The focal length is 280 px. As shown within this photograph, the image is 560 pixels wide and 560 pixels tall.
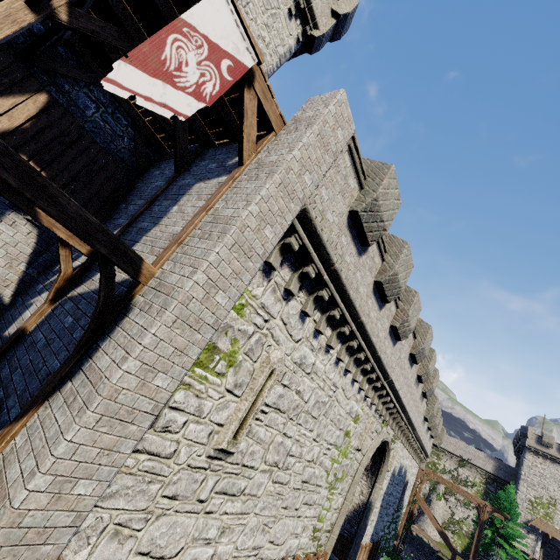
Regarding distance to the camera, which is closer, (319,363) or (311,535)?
(319,363)

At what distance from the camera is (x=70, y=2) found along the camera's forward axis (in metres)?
5.38

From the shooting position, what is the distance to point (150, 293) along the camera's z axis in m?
4.47

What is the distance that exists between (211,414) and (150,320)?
2717 mm

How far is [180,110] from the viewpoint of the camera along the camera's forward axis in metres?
4.38

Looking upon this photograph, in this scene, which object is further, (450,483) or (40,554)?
(450,483)

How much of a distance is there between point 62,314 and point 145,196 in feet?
12.4

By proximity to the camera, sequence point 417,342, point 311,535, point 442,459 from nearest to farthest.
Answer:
point 311,535 < point 417,342 < point 442,459

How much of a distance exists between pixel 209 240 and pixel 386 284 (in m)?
6.53

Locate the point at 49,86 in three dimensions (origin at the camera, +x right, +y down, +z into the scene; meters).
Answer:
(-6.07, -5.10, 7.37)

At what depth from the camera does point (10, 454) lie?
143 inches

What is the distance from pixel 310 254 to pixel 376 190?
2516mm

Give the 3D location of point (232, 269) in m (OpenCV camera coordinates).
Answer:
(-0.80, -0.18, 4.69)

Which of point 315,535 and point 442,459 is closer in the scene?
point 315,535

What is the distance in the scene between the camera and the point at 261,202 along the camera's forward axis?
488 cm

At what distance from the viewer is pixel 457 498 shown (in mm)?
48594

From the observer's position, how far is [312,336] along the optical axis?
796 centimetres

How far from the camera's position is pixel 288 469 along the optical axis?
8.38 metres

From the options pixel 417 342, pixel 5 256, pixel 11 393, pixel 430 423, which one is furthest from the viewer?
pixel 430 423

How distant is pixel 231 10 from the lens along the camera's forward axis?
4691 mm

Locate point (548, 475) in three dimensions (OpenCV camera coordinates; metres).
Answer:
(41.72, 30.43, 43.56)

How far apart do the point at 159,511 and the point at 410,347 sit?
1259cm

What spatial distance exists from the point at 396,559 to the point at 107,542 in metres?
21.5
